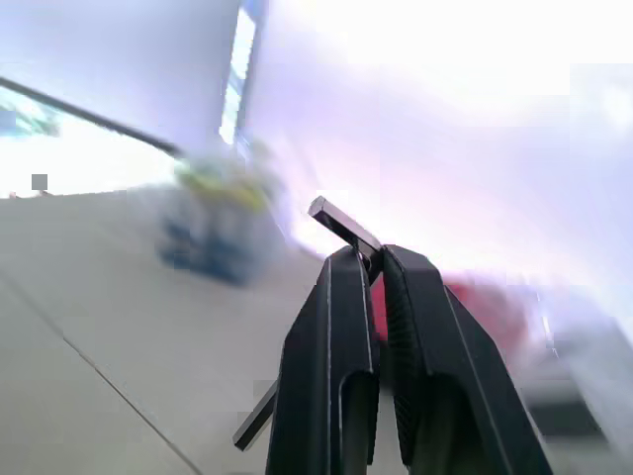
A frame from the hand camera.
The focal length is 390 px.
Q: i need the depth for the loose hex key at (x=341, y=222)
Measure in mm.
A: 99
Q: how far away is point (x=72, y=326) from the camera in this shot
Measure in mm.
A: 368
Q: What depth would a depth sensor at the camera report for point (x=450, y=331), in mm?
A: 65
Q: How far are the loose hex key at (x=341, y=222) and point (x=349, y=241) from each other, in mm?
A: 5
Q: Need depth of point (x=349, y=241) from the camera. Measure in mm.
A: 99
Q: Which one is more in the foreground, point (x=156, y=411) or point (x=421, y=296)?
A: point (x=421, y=296)
